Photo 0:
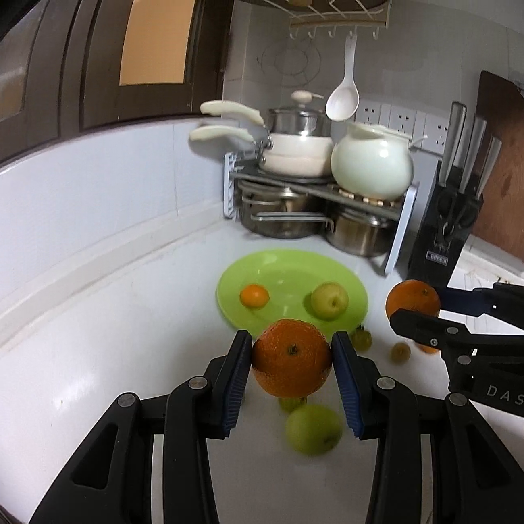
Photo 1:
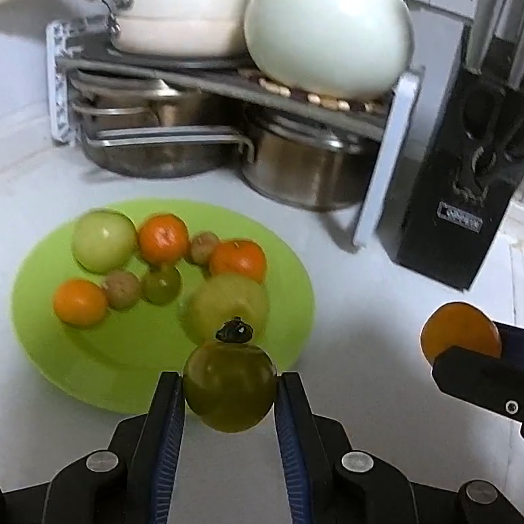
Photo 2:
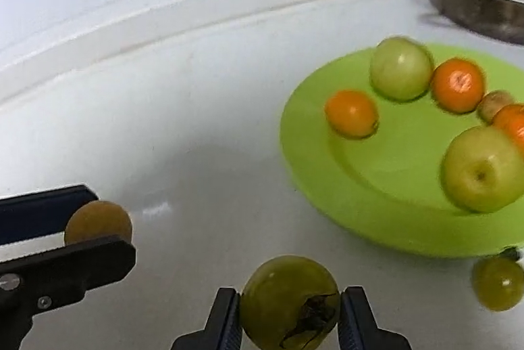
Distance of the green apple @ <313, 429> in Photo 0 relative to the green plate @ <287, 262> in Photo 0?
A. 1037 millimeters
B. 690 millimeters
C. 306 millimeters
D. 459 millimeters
C
